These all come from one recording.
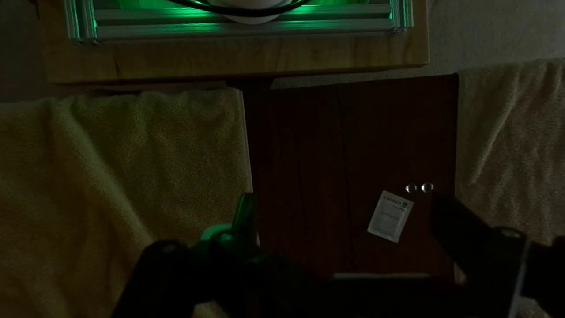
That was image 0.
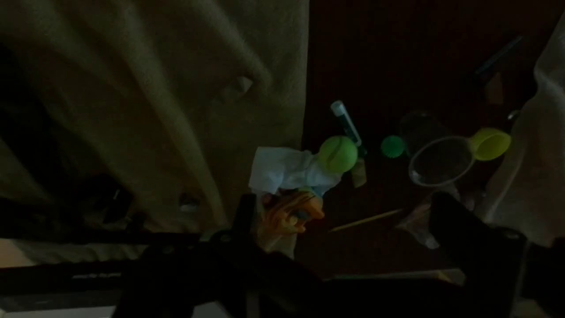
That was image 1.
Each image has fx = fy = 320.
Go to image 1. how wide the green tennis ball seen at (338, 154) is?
approx. 67 mm
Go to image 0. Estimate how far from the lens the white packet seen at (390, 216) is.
approx. 559 mm
